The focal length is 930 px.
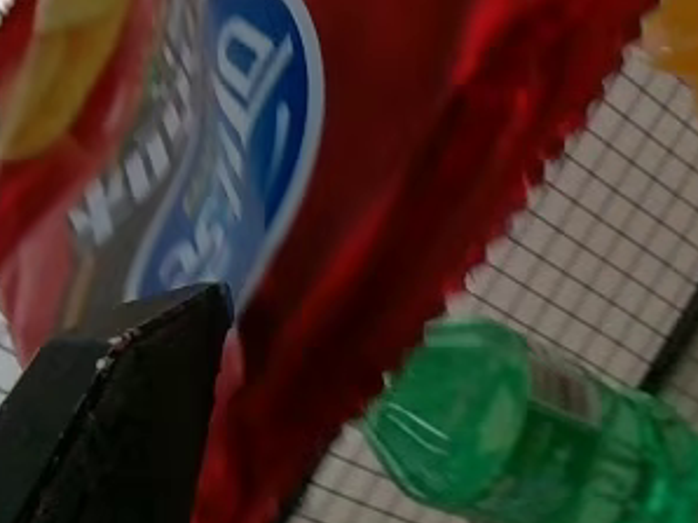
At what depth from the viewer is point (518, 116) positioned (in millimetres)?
85

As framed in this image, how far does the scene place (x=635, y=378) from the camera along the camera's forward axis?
37.9 centimetres

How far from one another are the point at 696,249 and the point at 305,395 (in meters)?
0.317

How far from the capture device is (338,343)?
9.7 centimetres

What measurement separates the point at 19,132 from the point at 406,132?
13.3 cm

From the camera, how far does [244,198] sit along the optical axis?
11.3 cm

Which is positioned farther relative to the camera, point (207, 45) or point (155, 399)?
point (207, 45)

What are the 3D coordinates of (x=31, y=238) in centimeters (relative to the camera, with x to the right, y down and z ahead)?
(-6.0, -0.5, 18.5)

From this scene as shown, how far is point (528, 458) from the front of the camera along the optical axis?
0.279 meters

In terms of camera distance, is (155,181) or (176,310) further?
(155,181)

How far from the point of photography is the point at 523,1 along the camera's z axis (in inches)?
3.28

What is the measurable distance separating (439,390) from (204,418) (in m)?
0.190

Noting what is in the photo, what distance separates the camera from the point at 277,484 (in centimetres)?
10.4

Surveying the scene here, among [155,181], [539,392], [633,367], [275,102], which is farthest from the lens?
[633,367]

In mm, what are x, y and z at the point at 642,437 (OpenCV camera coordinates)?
(99, 60, 307)

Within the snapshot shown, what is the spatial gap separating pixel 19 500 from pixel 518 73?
5.4 centimetres

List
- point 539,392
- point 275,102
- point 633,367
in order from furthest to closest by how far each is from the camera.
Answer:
point 633,367
point 539,392
point 275,102

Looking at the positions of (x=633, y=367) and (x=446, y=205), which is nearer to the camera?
(x=446, y=205)

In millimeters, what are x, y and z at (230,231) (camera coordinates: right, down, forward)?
(-14, -4, 116)

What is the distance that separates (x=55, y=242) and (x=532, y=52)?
4.66 inches

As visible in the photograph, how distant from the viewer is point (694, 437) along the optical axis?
323 millimetres

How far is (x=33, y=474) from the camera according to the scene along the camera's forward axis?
0.066 metres
